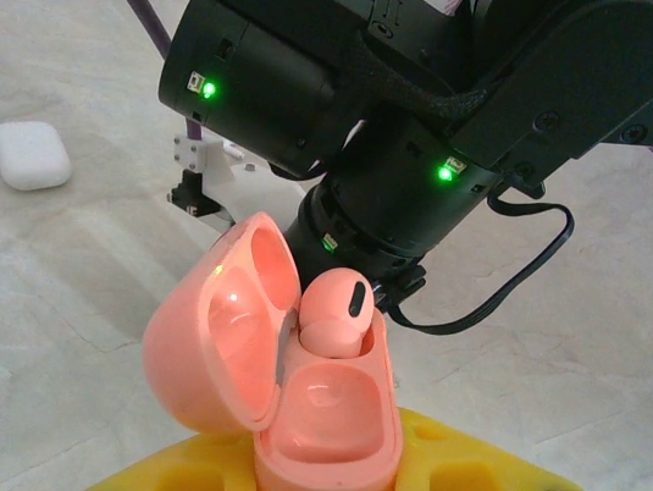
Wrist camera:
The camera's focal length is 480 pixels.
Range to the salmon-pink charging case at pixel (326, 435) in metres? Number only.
0.069

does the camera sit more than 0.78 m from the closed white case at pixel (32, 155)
No

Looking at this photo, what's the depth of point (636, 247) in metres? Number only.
0.544

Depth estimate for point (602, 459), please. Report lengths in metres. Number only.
0.348

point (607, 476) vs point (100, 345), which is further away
point (607, 476)

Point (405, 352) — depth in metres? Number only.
0.353

